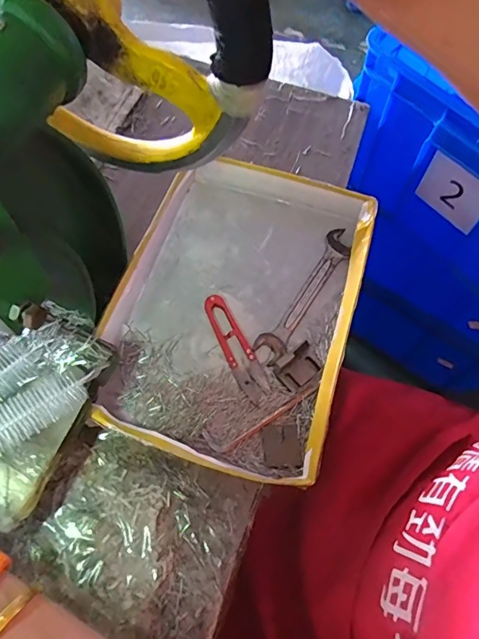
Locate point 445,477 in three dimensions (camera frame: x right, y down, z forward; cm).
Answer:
(16.8, 12.9, 37.6)

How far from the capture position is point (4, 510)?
0.310 m

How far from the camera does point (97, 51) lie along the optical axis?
1.051 feet

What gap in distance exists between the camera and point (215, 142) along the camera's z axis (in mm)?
347

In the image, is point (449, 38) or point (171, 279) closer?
point (449, 38)

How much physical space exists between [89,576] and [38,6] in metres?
0.386

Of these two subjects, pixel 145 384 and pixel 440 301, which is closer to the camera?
pixel 145 384

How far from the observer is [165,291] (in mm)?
473

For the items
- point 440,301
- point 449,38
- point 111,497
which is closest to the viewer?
point 449,38

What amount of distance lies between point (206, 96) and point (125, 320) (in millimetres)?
222

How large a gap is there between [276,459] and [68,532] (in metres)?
0.177

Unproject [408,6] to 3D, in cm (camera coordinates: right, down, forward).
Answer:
(8.2, -15.3, 22.4)

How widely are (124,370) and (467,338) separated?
76.0 centimetres

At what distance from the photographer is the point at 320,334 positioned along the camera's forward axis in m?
0.460

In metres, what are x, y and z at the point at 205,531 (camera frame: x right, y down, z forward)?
(-0.029, 0.176, 0.382)

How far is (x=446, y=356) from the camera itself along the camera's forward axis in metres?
1.030

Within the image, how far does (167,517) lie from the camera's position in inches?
15.05

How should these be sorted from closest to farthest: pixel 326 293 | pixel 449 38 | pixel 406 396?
1. pixel 449 38
2. pixel 326 293
3. pixel 406 396

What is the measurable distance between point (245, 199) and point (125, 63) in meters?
0.226

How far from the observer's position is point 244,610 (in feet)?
1.381

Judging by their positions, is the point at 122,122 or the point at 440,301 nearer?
the point at 122,122

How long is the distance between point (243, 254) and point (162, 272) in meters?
0.089

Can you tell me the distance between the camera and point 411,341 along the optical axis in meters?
1.066
